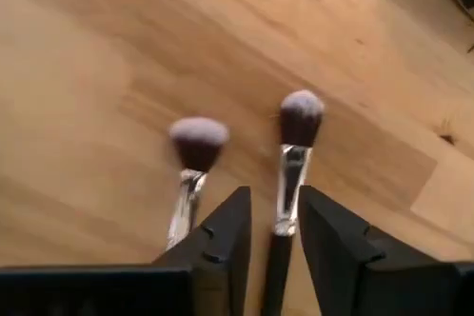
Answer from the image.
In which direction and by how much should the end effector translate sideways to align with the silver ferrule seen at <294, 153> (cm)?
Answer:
It's 1.3 cm right.
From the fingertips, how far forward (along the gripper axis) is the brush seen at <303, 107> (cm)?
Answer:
About 5.6 cm, forward only.
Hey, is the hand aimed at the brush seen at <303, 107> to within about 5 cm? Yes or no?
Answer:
yes
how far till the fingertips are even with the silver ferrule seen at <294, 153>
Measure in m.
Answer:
Around 0.051 m to go.
